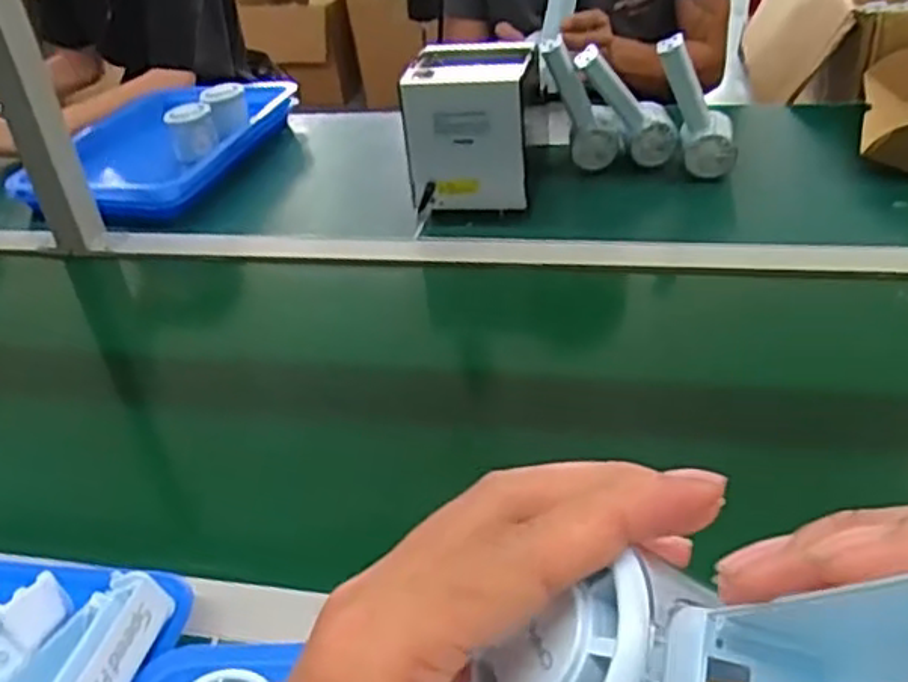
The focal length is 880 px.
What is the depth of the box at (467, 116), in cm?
93.3
